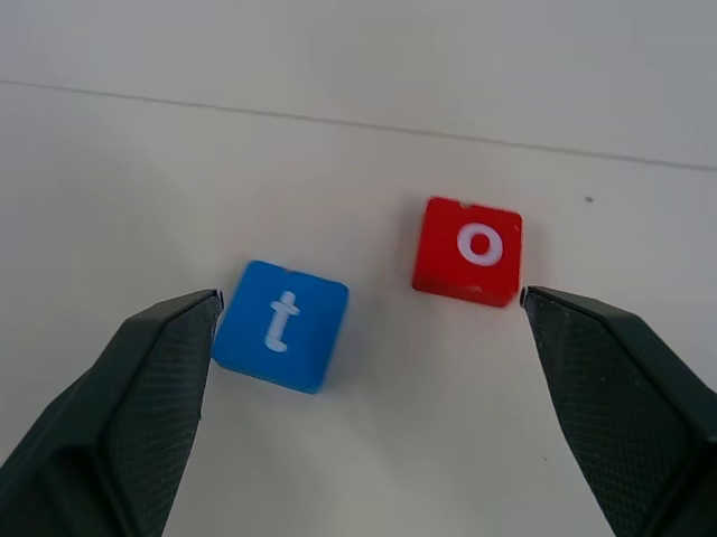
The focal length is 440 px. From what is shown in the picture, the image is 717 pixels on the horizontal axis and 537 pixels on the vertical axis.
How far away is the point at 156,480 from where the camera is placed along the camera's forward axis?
6.8 cm

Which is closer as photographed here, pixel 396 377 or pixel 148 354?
pixel 148 354

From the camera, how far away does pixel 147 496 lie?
0.066 m

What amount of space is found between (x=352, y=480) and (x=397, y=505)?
12 millimetres

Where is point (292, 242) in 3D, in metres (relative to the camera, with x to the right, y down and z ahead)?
(-0.019, -0.008, 0.142)

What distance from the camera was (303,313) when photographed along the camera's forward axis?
12.1cm

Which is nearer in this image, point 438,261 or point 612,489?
point 612,489

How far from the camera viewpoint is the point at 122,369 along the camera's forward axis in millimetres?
64

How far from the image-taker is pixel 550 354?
0.301 ft

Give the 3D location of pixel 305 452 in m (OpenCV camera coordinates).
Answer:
(-0.012, 0.046, 0.110)

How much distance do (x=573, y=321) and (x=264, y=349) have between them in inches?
2.87

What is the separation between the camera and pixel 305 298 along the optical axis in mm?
123

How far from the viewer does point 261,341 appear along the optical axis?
4.58 inches

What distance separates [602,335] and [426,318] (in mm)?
61

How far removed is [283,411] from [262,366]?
13 mm

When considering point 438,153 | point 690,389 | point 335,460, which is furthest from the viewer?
point 438,153

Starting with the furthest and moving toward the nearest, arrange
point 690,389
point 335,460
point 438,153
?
point 438,153 → point 335,460 → point 690,389

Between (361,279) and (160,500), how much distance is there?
8.1 cm

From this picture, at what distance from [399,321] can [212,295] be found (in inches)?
2.19

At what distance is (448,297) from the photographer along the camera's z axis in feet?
0.436

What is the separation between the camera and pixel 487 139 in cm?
16.3

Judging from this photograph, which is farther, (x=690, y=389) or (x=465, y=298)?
(x=465, y=298)

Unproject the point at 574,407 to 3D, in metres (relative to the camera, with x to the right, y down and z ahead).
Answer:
(0.041, 0.026, 0.082)
